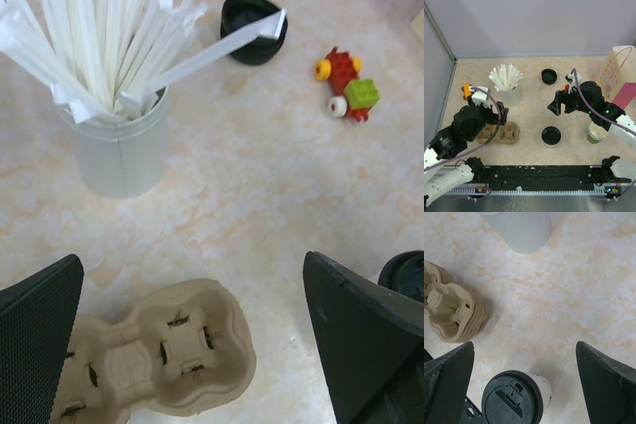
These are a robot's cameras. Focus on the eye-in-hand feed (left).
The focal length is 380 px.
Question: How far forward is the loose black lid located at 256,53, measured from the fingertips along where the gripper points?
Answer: Roughly 41.9 centimetres ahead of the tips.

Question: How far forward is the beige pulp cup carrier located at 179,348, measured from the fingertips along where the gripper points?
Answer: Roughly 5.3 centimetres ahead of the tips.

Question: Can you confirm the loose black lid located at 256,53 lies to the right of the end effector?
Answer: yes

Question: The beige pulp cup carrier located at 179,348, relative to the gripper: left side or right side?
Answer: Left, I think.

